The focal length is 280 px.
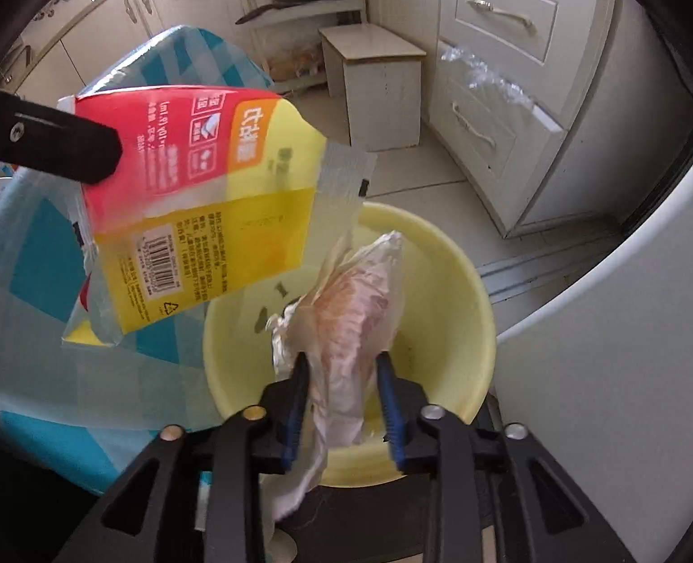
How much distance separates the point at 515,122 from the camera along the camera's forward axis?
28.4 cm

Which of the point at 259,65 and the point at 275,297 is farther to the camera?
the point at 259,65

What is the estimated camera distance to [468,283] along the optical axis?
195mm

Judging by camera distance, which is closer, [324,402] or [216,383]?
[324,402]

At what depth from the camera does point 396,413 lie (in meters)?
0.08

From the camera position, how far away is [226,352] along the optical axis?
19.8 cm

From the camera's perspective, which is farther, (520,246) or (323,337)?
(520,246)

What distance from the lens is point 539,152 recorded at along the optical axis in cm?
26.7

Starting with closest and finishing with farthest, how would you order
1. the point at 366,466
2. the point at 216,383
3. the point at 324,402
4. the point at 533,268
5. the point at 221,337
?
the point at 324,402 < the point at 366,466 < the point at 216,383 < the point at 221,337 < the point at 533,268

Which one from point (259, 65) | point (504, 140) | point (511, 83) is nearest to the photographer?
point (511, 83)

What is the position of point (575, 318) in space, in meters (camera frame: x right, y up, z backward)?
(0.165, -0.024, -0.147)

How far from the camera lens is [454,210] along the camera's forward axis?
530mm

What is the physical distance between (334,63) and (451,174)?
491mm

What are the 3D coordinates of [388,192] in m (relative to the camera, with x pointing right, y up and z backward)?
(0.088, 0.189, -0.561)

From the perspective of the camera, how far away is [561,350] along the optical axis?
0.17m

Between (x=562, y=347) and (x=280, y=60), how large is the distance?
0.98m

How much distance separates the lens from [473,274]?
0.630 feet

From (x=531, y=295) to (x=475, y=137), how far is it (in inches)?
12.14

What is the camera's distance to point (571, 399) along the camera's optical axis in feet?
0.51

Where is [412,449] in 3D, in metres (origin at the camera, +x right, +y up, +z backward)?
(0.018, -0.045, -0.063)

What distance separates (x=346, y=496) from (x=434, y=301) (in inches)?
11.96

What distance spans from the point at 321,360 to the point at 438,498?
71 millimetres

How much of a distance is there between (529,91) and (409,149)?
40.0 centimetres
